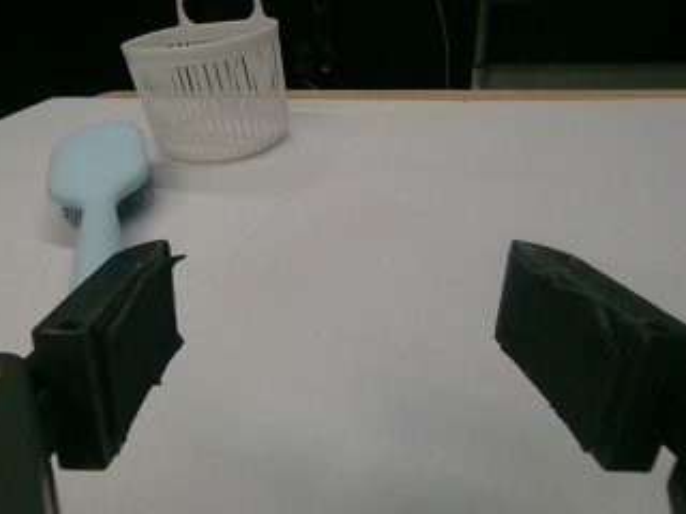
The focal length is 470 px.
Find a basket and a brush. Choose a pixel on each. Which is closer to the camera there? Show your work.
Basket: at (206, 71), depth: about 34.3 cm
Brush: at (99, 174), depth: about 30.6 cm
Compare the depths: 30.6 < 34.3
Closer to the camera: brush
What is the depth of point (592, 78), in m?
1.37
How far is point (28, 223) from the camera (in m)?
0.34
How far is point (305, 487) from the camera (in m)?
0.15
